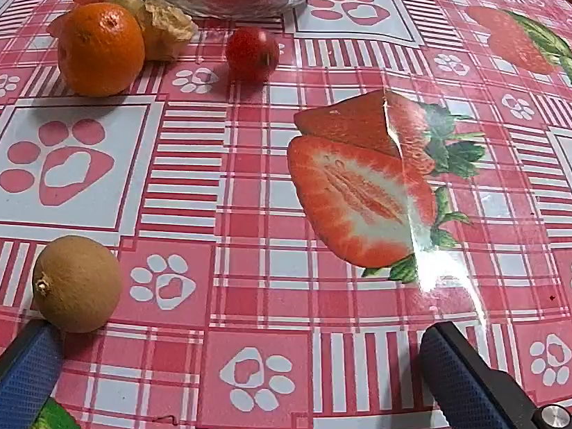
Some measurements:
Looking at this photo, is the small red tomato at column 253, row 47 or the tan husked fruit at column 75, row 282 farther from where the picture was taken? My answer is the small red tomato.
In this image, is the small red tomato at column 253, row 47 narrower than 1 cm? No.
